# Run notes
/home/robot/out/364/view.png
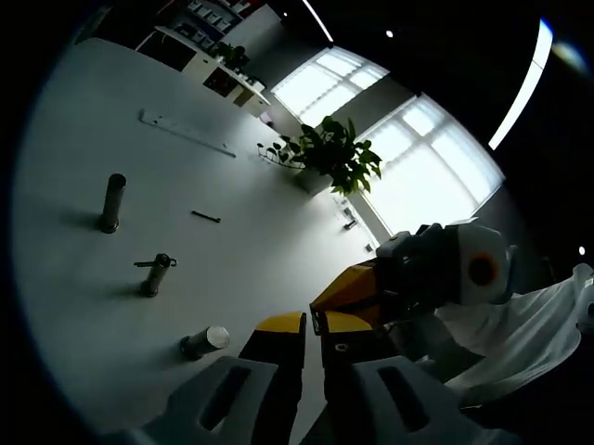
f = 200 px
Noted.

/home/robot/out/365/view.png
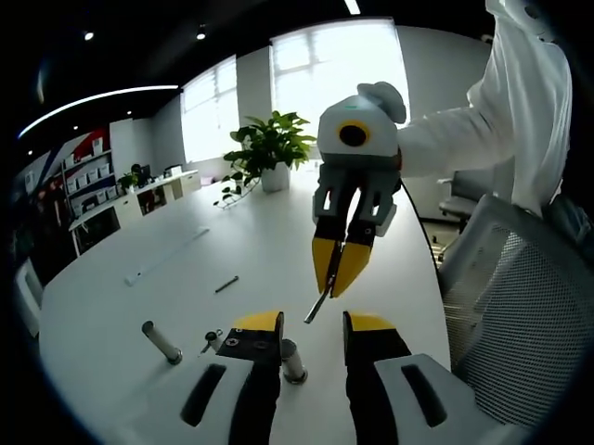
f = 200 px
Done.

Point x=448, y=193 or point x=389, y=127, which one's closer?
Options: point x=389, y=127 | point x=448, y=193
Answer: point x=389, y=127
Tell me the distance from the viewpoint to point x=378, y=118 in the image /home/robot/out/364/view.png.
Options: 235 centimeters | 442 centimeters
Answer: 235 centimeters
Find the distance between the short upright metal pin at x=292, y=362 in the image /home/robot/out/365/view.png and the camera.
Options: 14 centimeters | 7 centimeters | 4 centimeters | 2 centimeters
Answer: 14 centimeters
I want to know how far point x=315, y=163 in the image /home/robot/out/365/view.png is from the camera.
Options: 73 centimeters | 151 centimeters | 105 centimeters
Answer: 151 centimeters
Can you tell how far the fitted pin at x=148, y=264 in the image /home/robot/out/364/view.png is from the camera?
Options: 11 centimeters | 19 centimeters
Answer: 11 centimeters
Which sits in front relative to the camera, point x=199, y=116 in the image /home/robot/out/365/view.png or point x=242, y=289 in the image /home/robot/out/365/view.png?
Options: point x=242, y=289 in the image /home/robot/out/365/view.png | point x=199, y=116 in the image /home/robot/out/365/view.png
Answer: point x=242, y=289 in the image /home/robot/out/365/view.png
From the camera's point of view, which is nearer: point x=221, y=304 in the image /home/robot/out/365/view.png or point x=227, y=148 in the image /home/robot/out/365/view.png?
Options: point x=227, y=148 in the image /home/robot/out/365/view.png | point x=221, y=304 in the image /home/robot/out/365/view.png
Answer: point x=221, y=304 in the image /home/robot/out/365/view.png
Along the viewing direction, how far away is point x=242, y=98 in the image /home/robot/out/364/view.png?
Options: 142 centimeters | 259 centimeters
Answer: 259 centimeters
